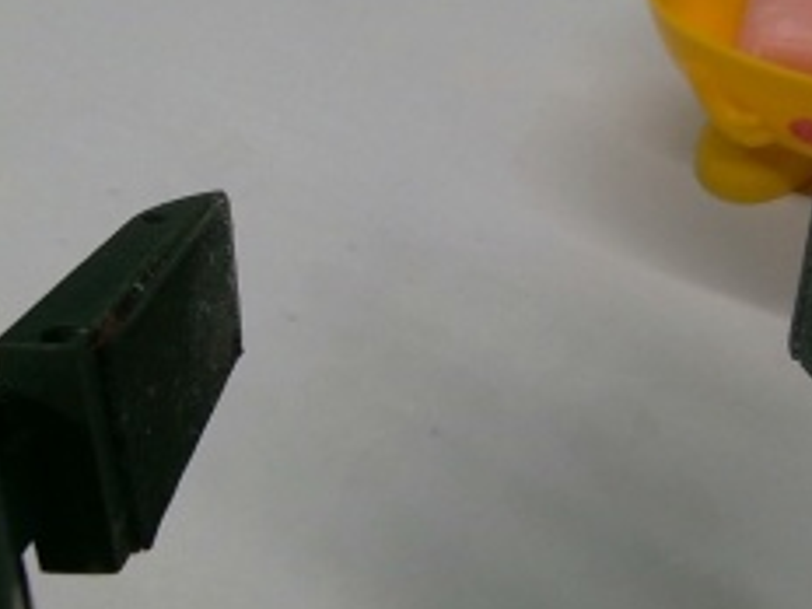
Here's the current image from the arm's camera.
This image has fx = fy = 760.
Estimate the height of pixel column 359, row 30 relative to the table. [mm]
0 millimetres
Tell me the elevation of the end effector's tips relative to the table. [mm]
84 millimetres
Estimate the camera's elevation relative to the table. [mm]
177 millimetres
